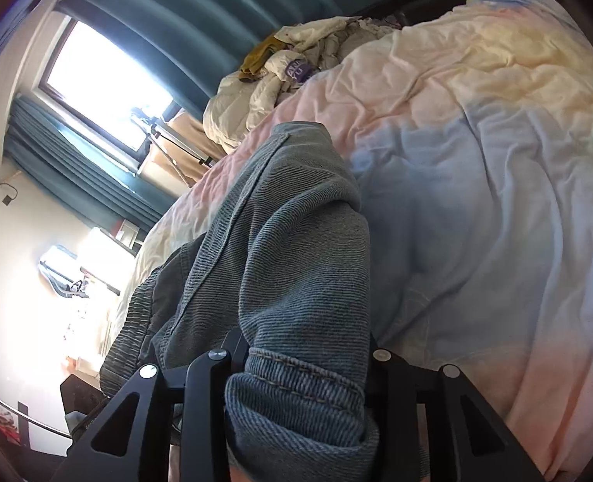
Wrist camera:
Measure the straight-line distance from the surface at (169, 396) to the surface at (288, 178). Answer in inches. 4.4in
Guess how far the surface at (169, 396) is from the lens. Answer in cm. 6.1cm
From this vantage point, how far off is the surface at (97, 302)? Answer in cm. 103.7cm
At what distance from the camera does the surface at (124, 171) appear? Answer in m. 1.353m
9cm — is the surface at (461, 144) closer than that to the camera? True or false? false
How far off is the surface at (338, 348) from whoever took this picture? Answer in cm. 6.9cm
